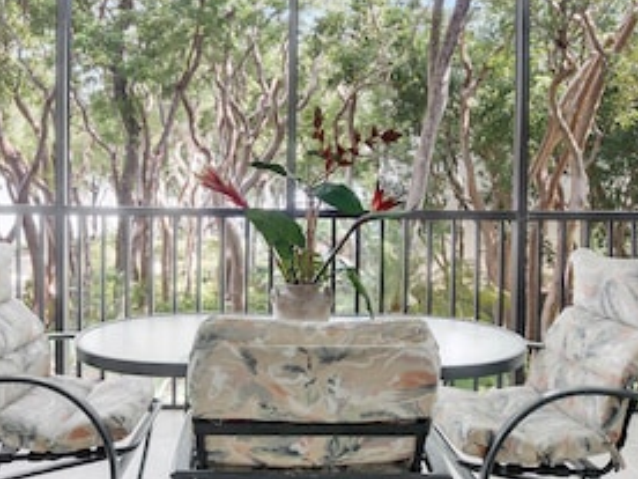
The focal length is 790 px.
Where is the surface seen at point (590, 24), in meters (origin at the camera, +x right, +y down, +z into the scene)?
(2.34, -1.87, 6.75)

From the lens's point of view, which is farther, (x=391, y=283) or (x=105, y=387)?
(x=391, y=283)

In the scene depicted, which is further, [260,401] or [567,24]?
[567,24]

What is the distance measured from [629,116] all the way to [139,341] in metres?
5.74

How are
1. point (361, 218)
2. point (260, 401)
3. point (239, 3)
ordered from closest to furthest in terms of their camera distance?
1. point (260, 401)
2. point (361, 218)
3. point (239, 3)

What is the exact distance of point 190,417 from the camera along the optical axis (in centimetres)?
174

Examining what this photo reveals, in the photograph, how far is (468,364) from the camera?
2329 mm

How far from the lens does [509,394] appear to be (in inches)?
114

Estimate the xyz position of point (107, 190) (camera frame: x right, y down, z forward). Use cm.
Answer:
(-199, -47, 730)

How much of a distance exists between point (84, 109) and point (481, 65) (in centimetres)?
361

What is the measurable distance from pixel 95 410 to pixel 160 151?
16.0 ft

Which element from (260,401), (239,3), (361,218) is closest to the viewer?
(260,401)

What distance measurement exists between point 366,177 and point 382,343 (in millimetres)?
5432

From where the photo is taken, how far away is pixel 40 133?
7.24 m

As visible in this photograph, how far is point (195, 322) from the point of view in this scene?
283cm

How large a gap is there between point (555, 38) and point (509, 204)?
1.56m

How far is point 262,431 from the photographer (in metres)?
1.71

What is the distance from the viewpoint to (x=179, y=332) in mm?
2682

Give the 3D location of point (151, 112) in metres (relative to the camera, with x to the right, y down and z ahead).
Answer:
(-1.54, -1.17, 7.07)

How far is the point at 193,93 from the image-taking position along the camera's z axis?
7.07 m

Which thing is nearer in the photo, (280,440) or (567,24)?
(280,440)

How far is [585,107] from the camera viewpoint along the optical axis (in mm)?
6935

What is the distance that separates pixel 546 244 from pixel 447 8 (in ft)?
8.06
